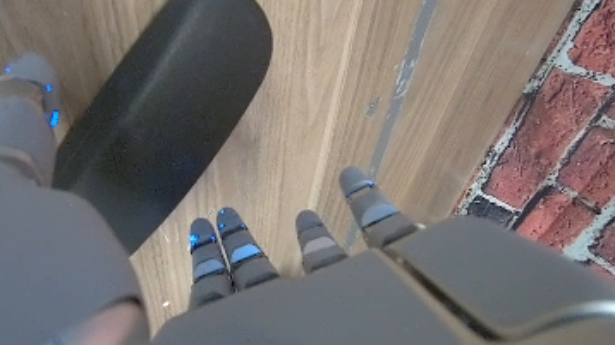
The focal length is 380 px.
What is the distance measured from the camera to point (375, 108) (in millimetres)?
348

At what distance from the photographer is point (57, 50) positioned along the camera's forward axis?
0.144 metres

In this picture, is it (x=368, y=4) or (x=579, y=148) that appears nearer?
(x=368, y=4)

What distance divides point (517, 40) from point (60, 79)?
0.447 m

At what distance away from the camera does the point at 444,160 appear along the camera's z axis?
1.731ft

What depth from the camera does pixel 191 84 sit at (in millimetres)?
174

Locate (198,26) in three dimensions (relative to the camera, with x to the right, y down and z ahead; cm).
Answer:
(-4.8, -5.8, 16.2)

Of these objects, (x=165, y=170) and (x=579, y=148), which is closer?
(x=165, y=170)

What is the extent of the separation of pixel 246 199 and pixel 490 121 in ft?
1.225

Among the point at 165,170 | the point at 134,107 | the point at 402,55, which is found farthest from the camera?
the point at 402,55

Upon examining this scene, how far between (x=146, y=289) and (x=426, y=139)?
12.87 inches

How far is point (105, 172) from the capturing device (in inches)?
6.59

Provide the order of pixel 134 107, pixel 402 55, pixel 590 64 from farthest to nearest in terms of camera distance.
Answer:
pixel 590 64 → pixel 402 55 → pixel 134 107

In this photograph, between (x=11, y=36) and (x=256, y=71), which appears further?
(x=256, y=71)

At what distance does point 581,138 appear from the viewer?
1.798ft

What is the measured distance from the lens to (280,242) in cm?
37.4

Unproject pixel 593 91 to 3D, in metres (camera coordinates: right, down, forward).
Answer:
(0.306, -0.081, 0.521)

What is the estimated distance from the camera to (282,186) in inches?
12.61

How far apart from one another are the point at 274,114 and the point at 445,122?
0.257 m

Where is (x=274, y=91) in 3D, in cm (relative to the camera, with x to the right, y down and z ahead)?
(-2.4, -4.8, 25.2)

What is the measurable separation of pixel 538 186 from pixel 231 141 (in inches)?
19.54

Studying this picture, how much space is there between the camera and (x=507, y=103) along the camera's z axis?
0.552 m

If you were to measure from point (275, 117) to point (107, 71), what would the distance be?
0.124 meters
